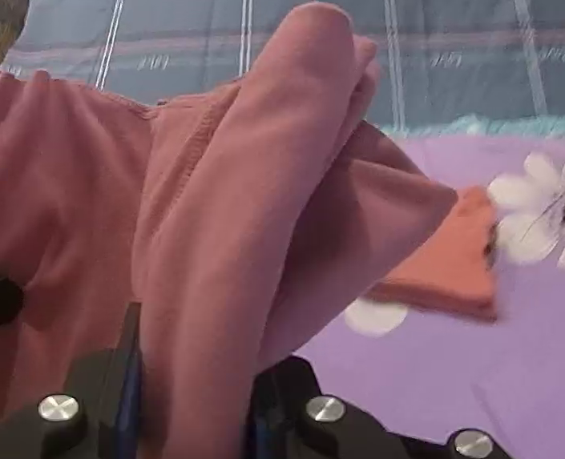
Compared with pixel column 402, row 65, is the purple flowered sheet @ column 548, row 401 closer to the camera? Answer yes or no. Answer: Yes
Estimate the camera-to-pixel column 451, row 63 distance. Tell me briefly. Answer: Looks like 93.9 cm.
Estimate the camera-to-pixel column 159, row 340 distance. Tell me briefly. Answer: About 9.7 cm from the camera.
